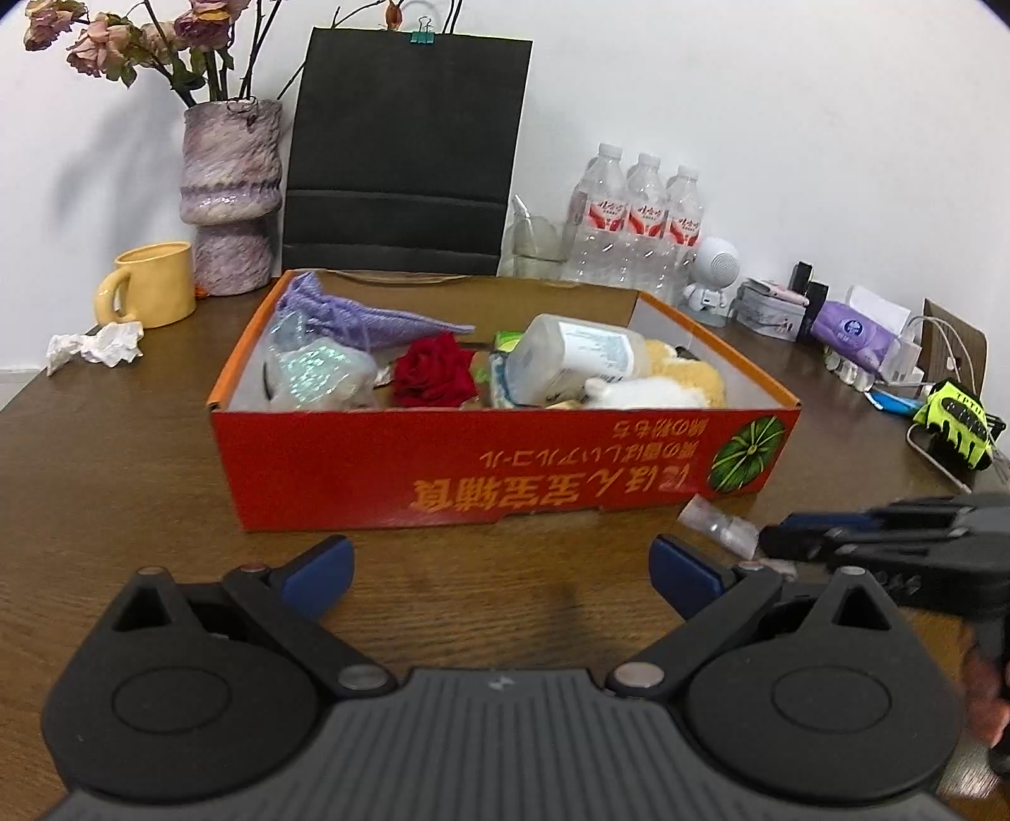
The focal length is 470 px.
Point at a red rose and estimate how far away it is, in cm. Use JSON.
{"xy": [433, 372], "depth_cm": 29.6}
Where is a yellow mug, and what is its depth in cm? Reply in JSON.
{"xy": [152, 278], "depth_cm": 36.8}
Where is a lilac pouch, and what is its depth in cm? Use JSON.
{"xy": [843, 329], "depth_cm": 56.2}
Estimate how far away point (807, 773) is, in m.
0.034
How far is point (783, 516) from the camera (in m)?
0.278
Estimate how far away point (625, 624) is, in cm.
19.6
